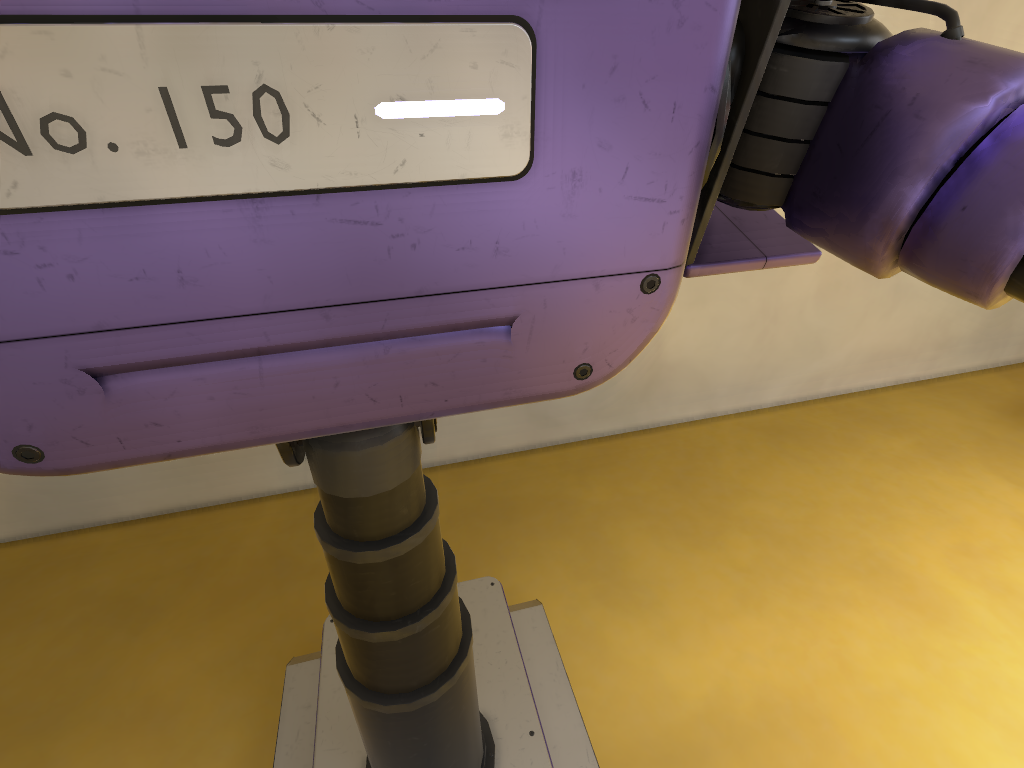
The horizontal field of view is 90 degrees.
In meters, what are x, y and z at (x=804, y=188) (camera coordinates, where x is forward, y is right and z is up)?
(0.359, 0.206, 0.137)

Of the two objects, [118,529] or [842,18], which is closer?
[842,18]

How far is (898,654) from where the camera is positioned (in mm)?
1235

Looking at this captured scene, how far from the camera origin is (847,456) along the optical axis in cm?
189.7

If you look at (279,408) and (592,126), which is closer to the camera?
(592,126)

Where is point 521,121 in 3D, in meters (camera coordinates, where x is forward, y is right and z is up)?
(0.263, 0.005, 0.135)

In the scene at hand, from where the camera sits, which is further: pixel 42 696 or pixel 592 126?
pixel 42 696

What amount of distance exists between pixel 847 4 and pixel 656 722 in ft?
4.148

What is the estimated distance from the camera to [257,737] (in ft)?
3.649

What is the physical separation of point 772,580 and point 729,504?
1.001 ft

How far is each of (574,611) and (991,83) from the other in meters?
1.338

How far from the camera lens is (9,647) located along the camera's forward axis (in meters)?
1.315

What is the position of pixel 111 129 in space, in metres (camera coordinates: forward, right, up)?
(0.223, -0.175, 0.111)

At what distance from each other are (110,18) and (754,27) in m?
0.327

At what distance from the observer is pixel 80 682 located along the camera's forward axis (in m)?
1.229

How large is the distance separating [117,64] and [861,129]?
1.267ft

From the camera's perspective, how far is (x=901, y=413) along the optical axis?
6.999ft

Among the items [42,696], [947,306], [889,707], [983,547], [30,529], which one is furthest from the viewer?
[947,306]

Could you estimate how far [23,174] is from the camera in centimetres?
22.4

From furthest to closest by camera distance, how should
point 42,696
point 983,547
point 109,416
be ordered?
1. point 983,547
2. point 42,696
3. point 109,416

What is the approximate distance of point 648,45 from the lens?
0.260 meters

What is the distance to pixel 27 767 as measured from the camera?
42.27 inches

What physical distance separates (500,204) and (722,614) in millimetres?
1387
